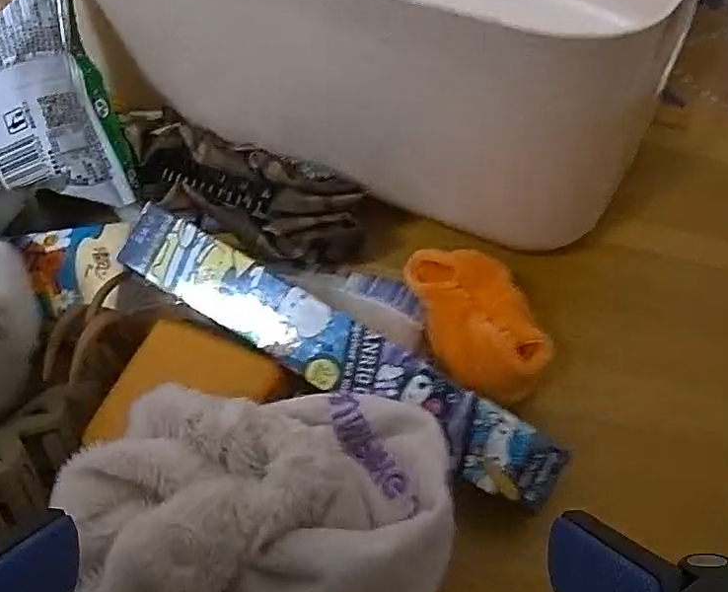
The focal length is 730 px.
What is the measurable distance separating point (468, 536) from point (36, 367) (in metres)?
0.157

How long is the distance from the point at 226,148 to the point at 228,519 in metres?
0.161

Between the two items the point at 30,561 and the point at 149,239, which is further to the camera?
the point at 149,239

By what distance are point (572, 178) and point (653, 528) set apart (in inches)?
4.80

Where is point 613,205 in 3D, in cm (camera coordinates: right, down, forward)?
(10.7, -4.0, 30.5)

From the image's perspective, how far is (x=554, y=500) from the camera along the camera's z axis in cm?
23.5

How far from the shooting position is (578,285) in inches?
11.13

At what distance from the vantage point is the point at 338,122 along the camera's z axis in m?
0.264

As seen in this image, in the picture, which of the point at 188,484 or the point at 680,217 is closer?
the point at 188,484

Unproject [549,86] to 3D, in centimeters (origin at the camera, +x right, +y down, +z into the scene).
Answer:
(5.4, -6.1, 20.5)

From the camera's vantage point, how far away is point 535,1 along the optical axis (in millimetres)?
380

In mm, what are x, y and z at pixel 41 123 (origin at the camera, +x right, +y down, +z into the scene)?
(-120, -66, 254)

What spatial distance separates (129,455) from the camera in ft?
0.552

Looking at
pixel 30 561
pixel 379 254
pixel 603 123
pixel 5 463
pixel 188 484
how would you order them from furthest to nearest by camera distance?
1. pixel 379 254
2. pixel 603 123
3. pixel 5 463
4. pixel 188 484
5. pixel 30 561

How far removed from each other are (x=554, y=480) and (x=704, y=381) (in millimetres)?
86

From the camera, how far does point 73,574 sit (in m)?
0.115

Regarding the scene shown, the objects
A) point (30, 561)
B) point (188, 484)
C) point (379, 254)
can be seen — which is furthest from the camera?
point (379, 254)

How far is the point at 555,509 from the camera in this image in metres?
0.234

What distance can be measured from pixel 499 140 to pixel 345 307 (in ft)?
0.261

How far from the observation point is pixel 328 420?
184 millimetres

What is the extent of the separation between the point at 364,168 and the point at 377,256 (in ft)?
0.121

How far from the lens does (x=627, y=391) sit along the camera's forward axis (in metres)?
0.256

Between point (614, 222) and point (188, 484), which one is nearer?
point (188, 484)
